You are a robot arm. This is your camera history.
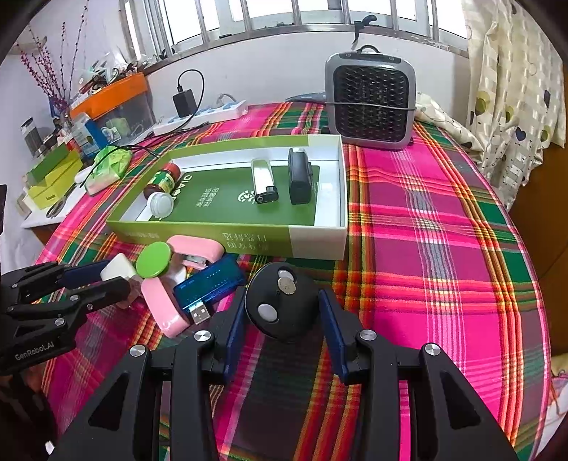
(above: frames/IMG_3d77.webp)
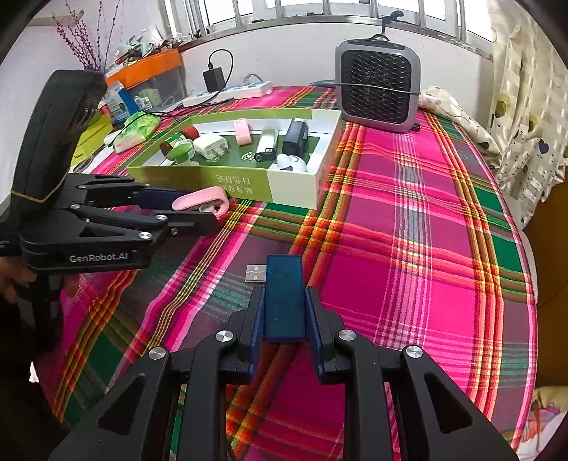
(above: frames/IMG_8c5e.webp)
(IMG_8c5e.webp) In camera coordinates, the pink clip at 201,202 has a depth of 6.8 inches.
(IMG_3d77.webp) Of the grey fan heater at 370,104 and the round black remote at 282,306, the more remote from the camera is the grey fan heater.
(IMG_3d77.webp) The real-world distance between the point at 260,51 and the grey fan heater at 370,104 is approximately 18.5 inches.
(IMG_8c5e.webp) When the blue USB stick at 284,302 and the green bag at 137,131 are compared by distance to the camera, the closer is the blue USB stick.
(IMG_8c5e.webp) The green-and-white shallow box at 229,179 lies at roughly 7.1 inches from the camera.
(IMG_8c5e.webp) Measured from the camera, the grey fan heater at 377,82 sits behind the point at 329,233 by 2.3 inches.
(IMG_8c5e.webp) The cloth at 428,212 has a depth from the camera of 6.3 inches.
